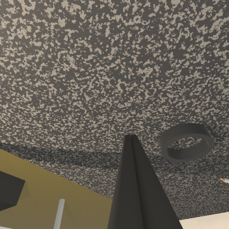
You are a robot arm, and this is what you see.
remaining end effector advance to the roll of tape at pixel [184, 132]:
10 cm.
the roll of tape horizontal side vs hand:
Right.
